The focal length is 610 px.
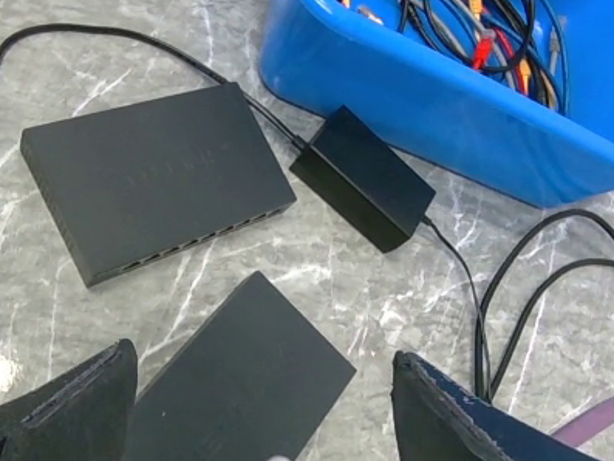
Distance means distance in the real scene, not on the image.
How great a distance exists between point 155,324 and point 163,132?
128 millimetres

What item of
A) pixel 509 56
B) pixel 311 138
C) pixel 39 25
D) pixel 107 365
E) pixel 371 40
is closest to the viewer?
pixel 107 365

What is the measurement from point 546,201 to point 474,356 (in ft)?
0.603

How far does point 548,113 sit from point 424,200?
4.24 inches

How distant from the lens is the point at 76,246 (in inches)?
13.98

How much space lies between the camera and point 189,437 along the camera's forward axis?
0.343 meters

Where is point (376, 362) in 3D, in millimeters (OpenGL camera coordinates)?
(53, -101, -455)

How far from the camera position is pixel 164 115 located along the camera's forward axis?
0.415 m

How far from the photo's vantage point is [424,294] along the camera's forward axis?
50.3 centimetres

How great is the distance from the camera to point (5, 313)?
0.342m

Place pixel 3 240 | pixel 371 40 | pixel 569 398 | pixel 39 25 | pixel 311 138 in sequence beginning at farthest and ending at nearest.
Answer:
pixel 569 398
pixel 311 138
pixel 39 25
pixel 371 40
pixel 3 240

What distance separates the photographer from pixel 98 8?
0.450 metres

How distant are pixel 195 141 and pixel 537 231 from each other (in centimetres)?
32.7

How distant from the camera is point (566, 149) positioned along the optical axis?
1.618 ft

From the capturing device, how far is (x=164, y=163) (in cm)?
40.1

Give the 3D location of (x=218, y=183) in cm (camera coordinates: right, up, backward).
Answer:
(-6.0, 3.2, -41.6)

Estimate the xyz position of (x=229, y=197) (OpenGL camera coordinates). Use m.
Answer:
(-0.053, 0.022, -0.416)

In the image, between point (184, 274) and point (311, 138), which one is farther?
point (311, 138)

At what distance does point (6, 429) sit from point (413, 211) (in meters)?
0.415

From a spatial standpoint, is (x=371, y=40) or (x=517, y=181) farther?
(x=517, y=181)

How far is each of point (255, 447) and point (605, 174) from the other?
368 mm

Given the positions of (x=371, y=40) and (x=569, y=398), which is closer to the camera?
(x=371, y=40)

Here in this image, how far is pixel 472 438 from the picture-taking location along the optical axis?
0.090 meters
